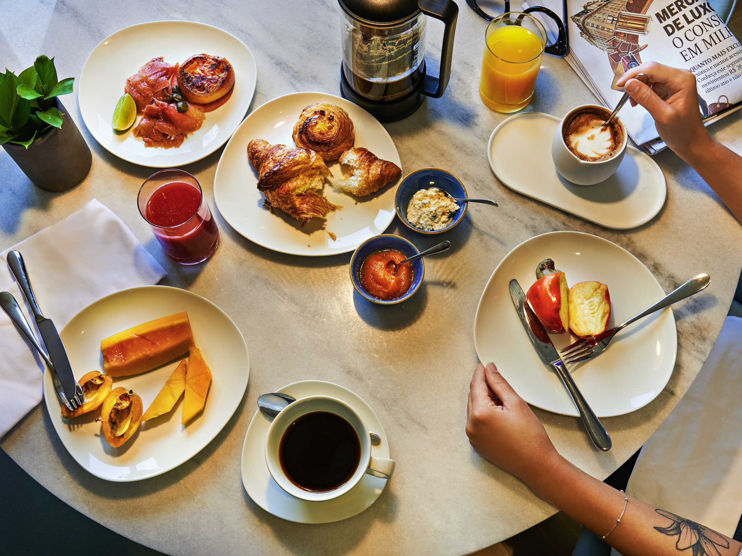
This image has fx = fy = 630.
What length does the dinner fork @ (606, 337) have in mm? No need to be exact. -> 188
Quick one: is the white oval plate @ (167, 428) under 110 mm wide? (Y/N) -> N
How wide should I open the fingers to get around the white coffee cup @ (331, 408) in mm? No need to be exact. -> 105
